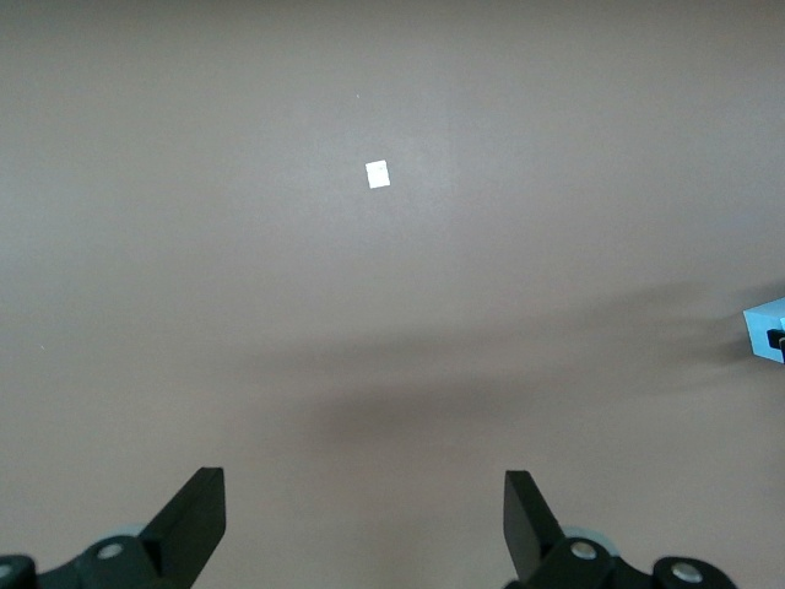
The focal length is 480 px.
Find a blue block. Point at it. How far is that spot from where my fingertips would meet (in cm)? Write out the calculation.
Where the fingertips would meet: pixel (366, 479), depth ≈ 16.4 cm
Blue block: pixel (764, 318), depth ≈ 56.6 cm
Forward = object depth - fingertip depth = 56.6 - 16.4 = 40.2 cm
Right of the fingertips ≈ 45.3 cm
Down from the fingertips ≈ -4.0 cm
Total distance = √(forward² + right² + down²) = √(40.2² + 45.3² + (-4.0)²) = 60.7 cm
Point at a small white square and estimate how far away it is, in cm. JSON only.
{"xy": [377, 168], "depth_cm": 56.3}
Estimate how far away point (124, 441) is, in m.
0.62
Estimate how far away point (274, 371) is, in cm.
60.2
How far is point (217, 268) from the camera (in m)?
0.58
